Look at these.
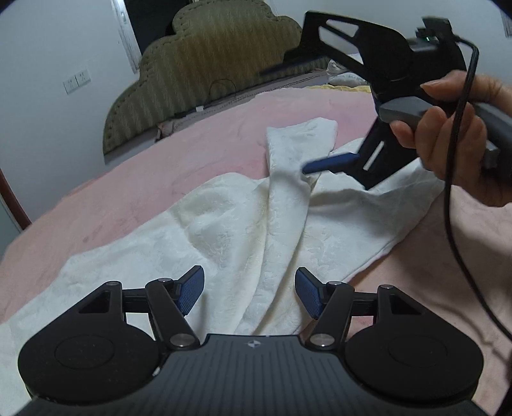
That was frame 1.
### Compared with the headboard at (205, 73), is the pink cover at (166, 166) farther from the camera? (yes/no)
No.

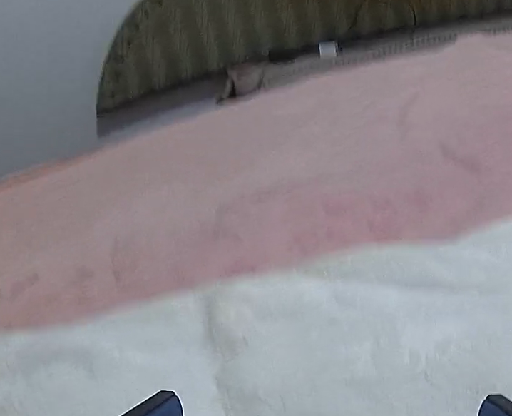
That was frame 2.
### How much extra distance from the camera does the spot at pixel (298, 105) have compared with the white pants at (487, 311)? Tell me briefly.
Looks like 0.427 metres.

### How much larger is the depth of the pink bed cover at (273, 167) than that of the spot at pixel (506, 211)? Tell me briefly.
Close to 0.162 metres.

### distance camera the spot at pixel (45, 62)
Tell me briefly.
Approximately 1.343 metres.

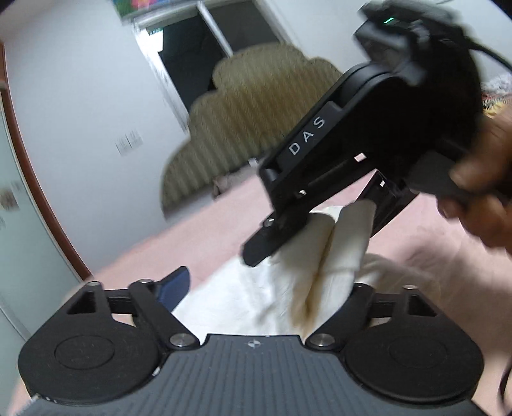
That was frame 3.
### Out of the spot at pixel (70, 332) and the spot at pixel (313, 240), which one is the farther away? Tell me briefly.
The spot at pixel (313, 240) sits farther back.

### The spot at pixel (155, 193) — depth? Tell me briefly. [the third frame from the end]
Maybe 0.371 metres.

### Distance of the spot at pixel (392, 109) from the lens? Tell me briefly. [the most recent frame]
Looks like 0.083 metres.

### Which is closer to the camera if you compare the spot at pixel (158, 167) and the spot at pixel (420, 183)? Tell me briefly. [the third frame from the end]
The spot at pixel (420, 183).

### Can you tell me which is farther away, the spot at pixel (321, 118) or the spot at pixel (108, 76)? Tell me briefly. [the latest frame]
I think the spot at pixel (108, 76).

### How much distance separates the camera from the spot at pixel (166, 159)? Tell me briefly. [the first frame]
Close to 0.506 metres.

